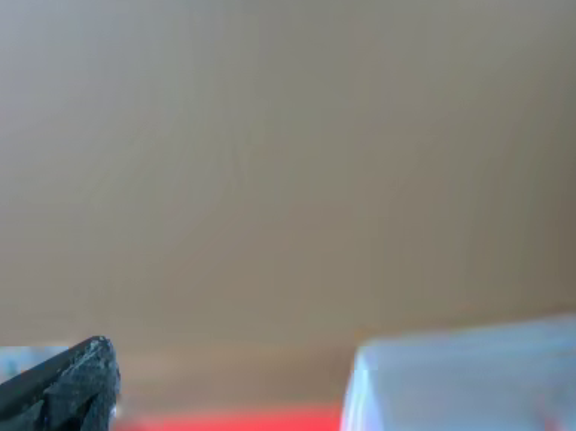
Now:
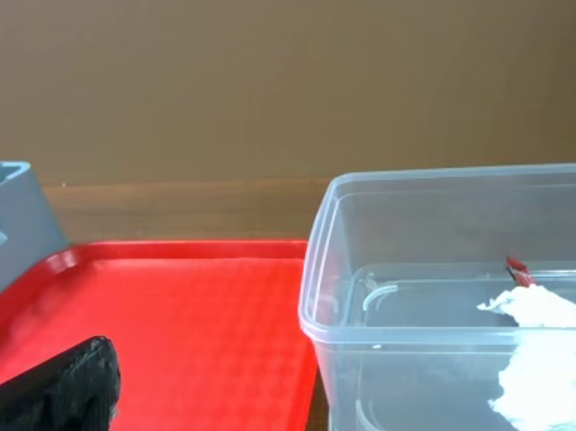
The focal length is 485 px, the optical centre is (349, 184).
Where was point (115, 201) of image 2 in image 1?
[153, 374]
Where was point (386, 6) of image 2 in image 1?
[396, 174]
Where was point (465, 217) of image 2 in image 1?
[491, 377]
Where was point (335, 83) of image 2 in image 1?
[356, 244]
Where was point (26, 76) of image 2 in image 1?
[76, 259]
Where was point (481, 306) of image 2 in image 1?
out of view
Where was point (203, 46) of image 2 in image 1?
[234, 221]
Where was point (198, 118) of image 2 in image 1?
[231, 285]
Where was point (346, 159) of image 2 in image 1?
[372, 315]
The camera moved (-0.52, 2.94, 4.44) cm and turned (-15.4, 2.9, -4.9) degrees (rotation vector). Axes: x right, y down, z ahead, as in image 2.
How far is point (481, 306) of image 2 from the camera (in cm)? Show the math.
Same point in image 1: out of view, so can't triangulate
Estimated depth ≈ 36.5 cm
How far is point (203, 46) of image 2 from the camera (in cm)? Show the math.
Same point in image 1: (234, 221)
Lens distortion: small
Corrected for the turn = (234, 221) rotated by (15.4, -2.9, 4.9) degrees = (208, 78)
Parallax in y = 78 - 46 = 32 px
Pixels from centre = 78 - 184 = -106 px
Depth = (focal length × move down - pixels from centre × move ahead) / parallax = (485 × 2.94 - (-106) × 4.44) / 32 = (1425.9 - (-470.64)) / 32 = 1896.54 / 32 = 59.3 cm
